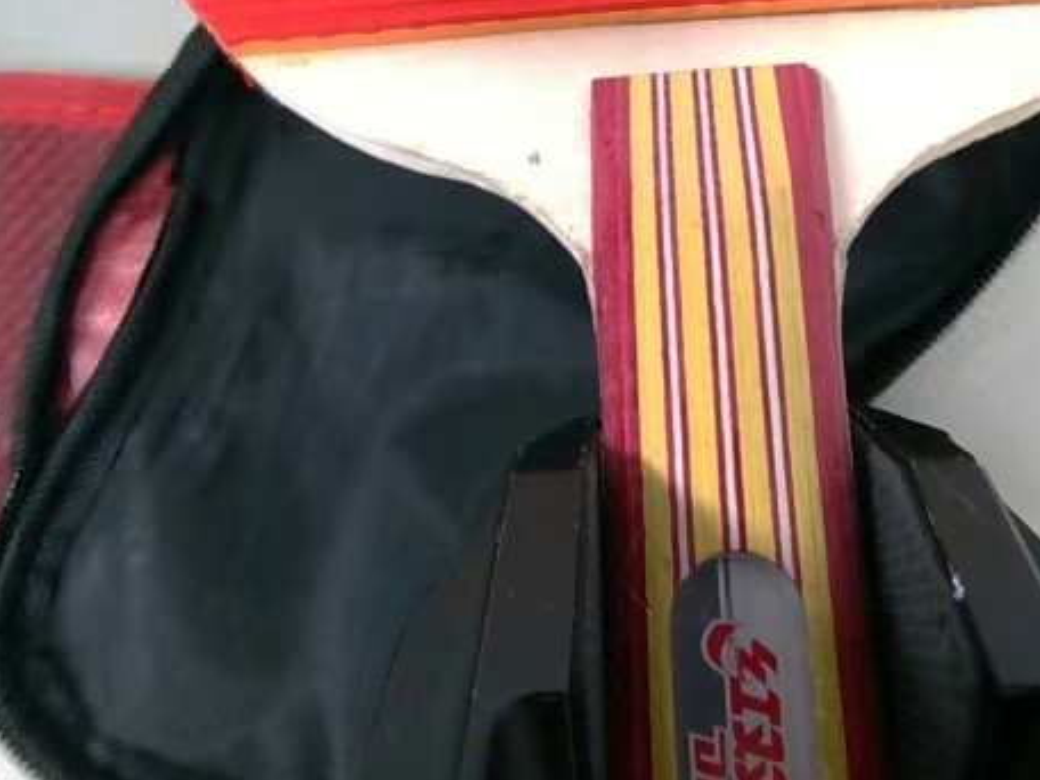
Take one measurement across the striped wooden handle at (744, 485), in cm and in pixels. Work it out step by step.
True size ≈ 2.2 cm
Endpoints: (609, 491), (851, 482)
Size in pixels = √((851 − 609)² + (491 − 482)²) = 242 px
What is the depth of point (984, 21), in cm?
10.5
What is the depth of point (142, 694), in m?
0.159
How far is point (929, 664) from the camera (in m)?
0.068
